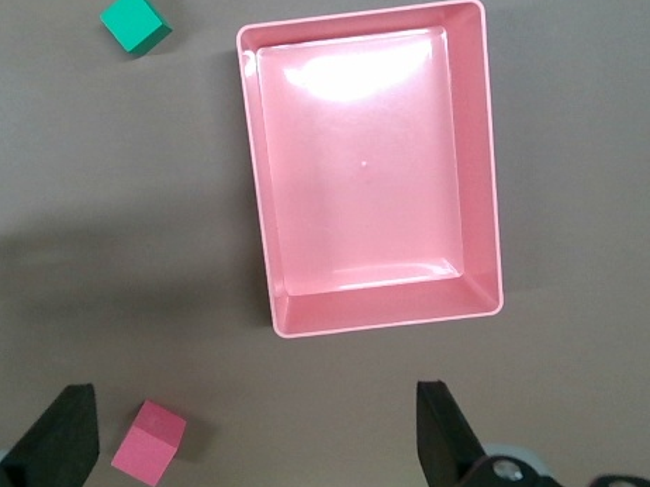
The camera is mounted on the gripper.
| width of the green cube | 0.062 meters. |
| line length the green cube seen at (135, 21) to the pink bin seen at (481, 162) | 0.391 meters. |
